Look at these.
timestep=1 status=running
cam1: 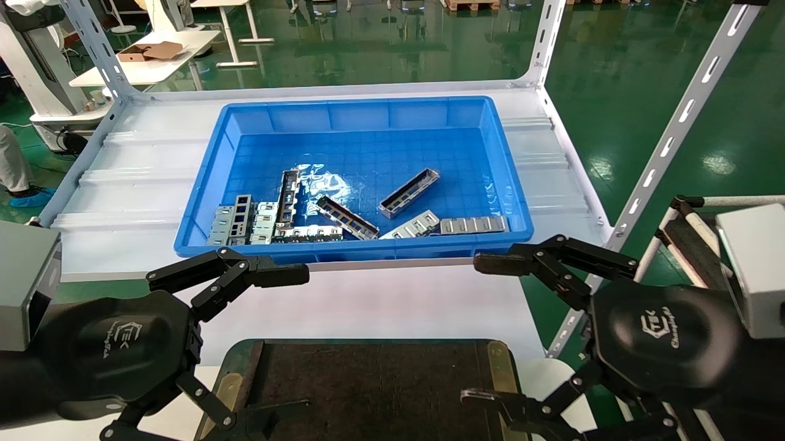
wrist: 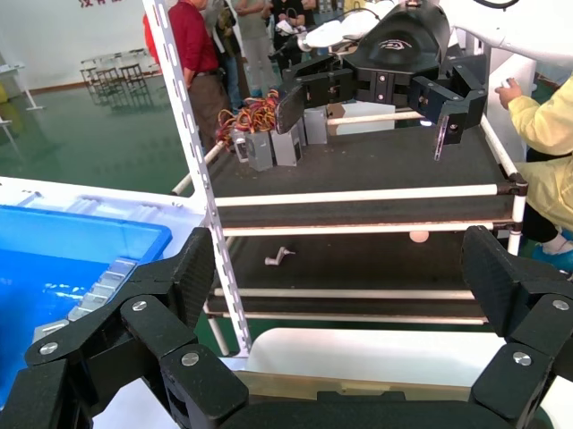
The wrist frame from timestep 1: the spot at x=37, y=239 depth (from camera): 0.57 m.
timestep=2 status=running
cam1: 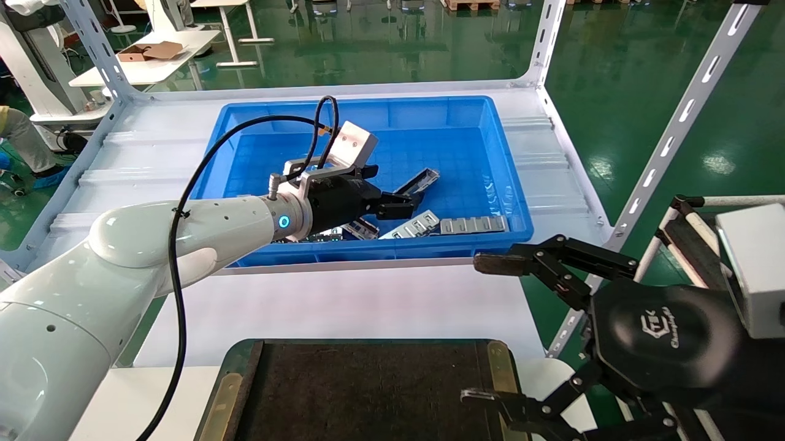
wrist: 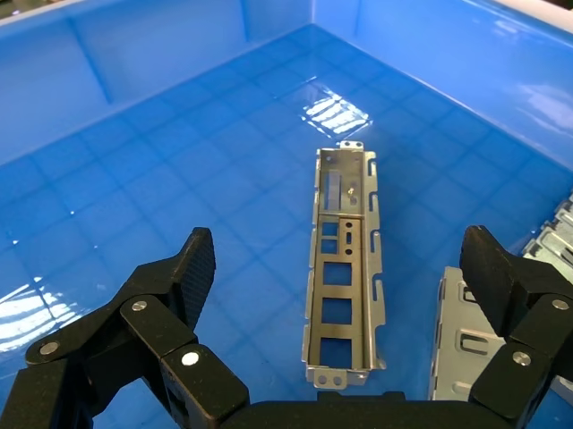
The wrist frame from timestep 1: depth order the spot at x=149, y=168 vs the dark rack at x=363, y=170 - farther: The spot at x=149, y=168.
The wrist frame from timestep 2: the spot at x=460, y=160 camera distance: 0.25 m.
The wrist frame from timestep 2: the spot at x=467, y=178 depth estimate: 0.24 m.
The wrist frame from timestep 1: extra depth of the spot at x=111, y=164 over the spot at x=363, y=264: 2.34 m.
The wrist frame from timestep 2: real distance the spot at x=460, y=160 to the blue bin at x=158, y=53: 0.22 m.
